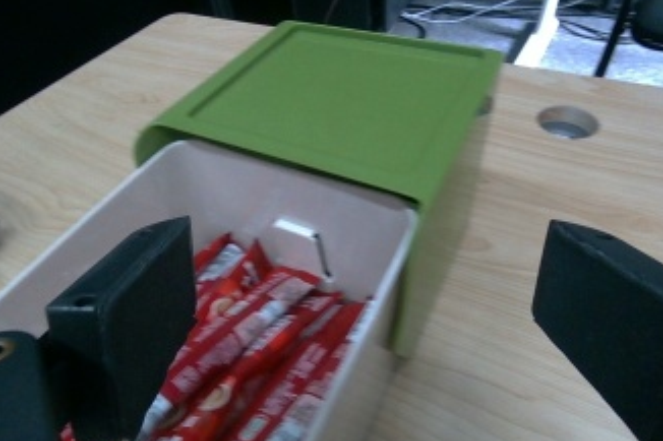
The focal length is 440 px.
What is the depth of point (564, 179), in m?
0.340
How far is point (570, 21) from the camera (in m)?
1.764
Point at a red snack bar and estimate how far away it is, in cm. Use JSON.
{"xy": [289, 381], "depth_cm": 19.1}
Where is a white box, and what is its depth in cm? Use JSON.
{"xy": [202, 181], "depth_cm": 23.4}
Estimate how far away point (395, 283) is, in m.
0.160
